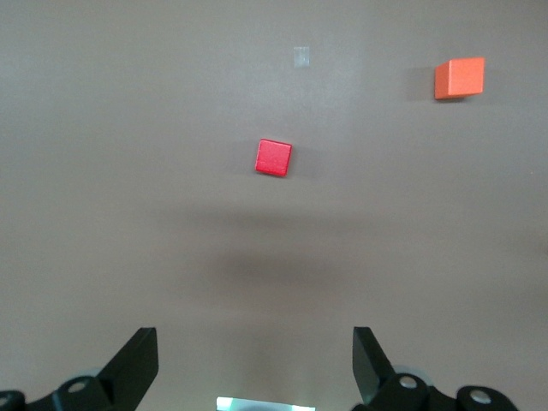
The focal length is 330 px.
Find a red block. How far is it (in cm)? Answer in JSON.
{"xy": [275, 153], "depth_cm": 50.5}
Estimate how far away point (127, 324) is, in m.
0.624
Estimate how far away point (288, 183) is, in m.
0.559
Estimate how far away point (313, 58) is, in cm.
51.6
